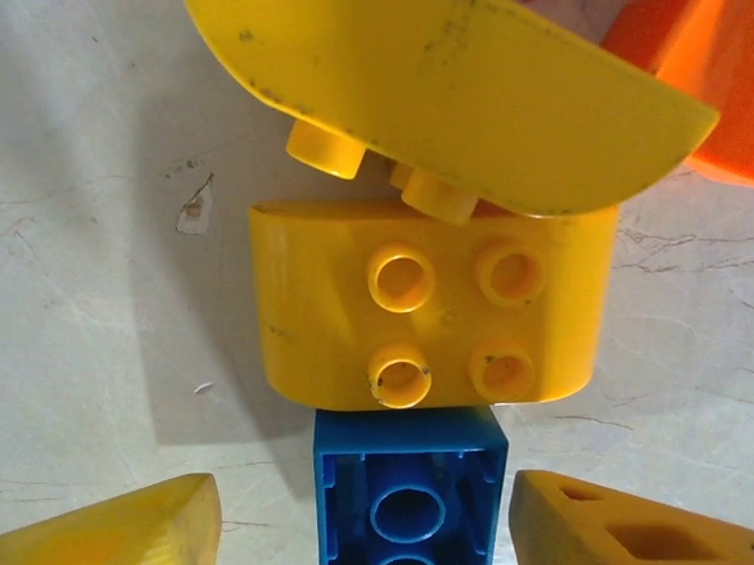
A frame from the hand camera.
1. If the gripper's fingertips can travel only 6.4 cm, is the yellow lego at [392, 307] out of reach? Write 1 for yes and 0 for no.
0
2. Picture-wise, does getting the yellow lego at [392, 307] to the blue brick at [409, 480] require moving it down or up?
down
